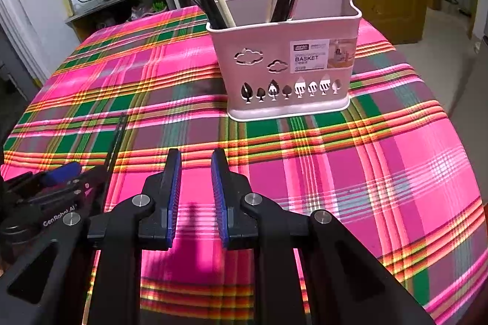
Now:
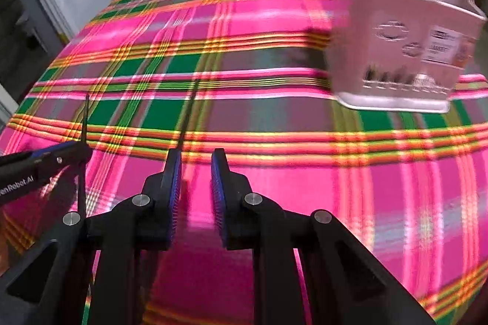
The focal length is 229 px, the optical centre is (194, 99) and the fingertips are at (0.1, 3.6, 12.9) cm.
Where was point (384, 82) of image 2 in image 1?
[263, 96]
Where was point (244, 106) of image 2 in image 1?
[160, 130]
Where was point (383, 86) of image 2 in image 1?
[263, 100]
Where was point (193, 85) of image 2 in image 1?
[126, 118]
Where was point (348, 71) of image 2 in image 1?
[230, 94]
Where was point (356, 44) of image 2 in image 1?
[225, 73]
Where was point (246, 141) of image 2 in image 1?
[157, 154]
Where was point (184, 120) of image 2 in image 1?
[118, 144]
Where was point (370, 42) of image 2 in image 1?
[234, 70]
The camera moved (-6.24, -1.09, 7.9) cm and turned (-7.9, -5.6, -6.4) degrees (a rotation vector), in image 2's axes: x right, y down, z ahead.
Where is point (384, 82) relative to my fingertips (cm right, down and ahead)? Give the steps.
In image 1: (263, 96)
Lens distortion: too large to triangulate
Depth by eye ≈ 14.0 cm
Right of the camera ≈ 15.7 cm
Down from the camera ≈ -1.4 cm
Offset = (right, down, depth) − fingertips = (15.7, -1.4, 14.0) − (0.1, 3.6, 12.9) = (15.6, -5.0, 1.1) cm
Would the fingertips close on that exact spot? no
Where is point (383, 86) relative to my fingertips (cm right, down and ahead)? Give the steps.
In image 1: (263, 100)
Lens distortion: too large to triangulate
Depth by eye ≈ 14.3 cm
Right of the camera ≈ 15.9 cm
Down from the camera ≈ -1.1 cm
Offset = (right, down, depth) − fingertips = (15.9, -1.1, 14.3) − (0.1, 3.6, 12.9) = (15.8, -4.7, 1.4) cm
Would the fingertips close on that exact spot? no
